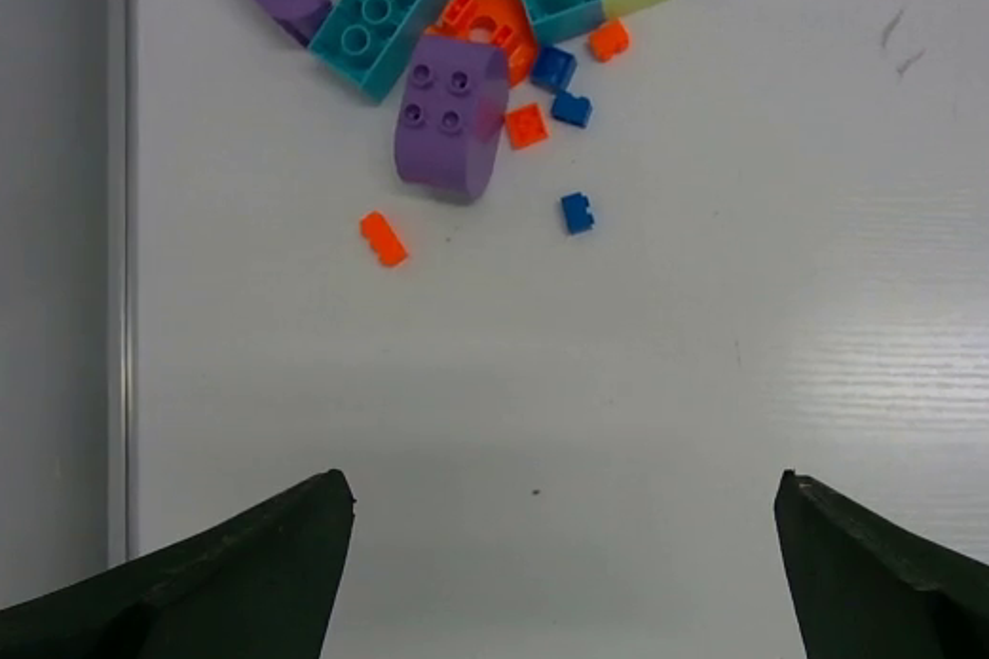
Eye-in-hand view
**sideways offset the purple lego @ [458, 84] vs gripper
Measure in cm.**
4.6 centimetres left

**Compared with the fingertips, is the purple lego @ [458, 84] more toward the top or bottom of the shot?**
top

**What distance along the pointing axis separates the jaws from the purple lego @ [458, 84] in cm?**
20.6 centimetres

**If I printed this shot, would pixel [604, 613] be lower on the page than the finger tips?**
yes

